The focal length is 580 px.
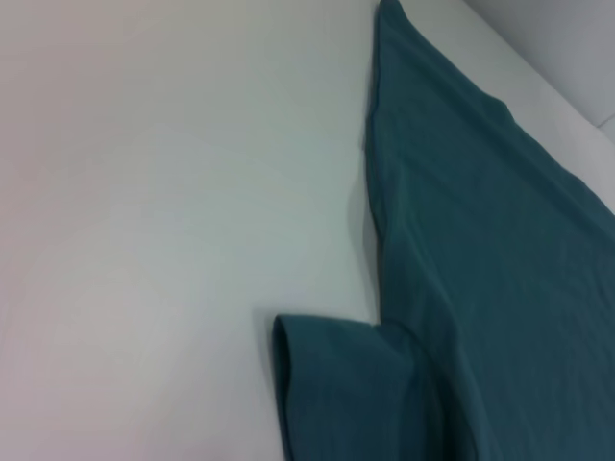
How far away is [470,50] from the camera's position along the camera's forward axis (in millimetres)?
717

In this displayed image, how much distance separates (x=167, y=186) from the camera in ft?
0.827

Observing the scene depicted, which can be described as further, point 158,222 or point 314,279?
point 314,279

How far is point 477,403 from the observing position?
0.286 meters

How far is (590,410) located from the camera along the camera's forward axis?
0.385 meters

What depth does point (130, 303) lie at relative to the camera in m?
0.206

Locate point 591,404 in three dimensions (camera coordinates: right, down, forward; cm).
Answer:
(19.2, 11.3, 39.0)

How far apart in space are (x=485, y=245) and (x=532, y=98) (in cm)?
44.0

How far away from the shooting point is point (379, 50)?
511mm

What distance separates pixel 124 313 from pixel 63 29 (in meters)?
0.144

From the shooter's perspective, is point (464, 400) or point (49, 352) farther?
point (464, 400)

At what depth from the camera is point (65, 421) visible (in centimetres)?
17.0

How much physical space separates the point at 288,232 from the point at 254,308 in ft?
0.186

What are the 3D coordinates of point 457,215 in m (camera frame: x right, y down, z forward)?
(0.114, -0.014, 0.425)

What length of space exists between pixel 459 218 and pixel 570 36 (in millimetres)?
590

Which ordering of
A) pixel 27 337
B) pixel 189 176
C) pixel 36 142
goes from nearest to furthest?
pixel 27 337 → pixel 36 142 → pixel 189 176

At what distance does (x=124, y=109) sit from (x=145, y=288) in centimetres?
9.2

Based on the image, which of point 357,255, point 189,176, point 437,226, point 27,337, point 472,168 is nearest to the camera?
point 27,337

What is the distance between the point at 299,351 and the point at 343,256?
0.076 meters

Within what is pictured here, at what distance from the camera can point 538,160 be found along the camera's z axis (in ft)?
2.010

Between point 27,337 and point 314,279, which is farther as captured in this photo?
point 314,279

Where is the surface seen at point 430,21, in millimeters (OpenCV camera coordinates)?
(147, -244, 674)

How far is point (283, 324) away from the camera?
24.7 cm
